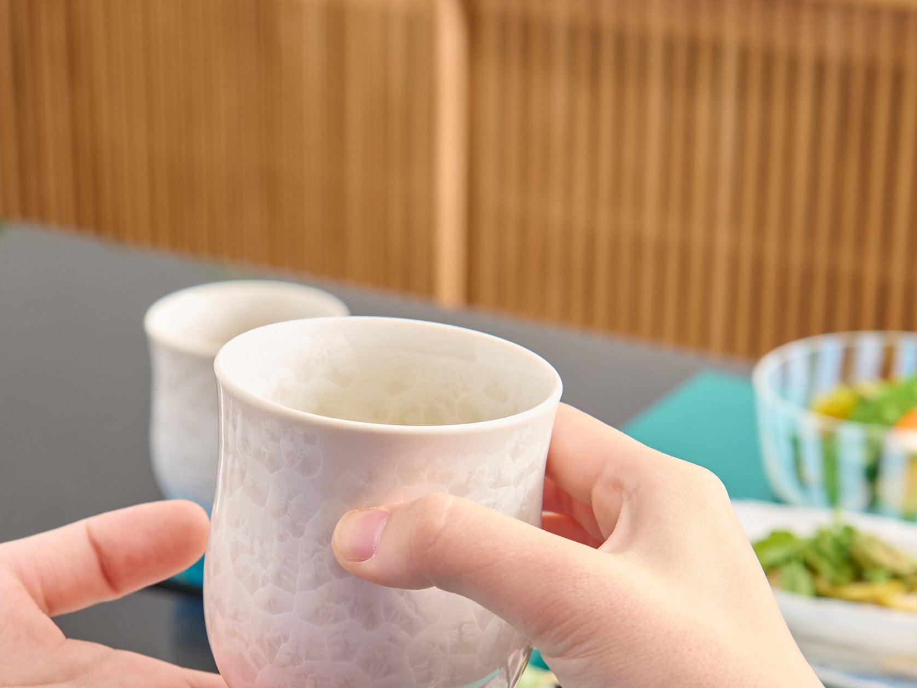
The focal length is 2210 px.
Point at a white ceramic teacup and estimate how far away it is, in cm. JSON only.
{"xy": [329, 465], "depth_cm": 50.2}
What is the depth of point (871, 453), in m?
0.898
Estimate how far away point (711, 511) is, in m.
0.529
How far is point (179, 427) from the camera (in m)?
0.808
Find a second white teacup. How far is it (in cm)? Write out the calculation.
Position in the image: (193, 369)
Opposite edges: (158, 486), (252, 279)
Apparent span = sqrt((252 - 158)^2 + (486 - 279)^2) = 227 px
Physical span: about 8.4 cm
Depth = focal length * physical span / apparent span = 2210 * 8.4 / 227 = 81.8 cm
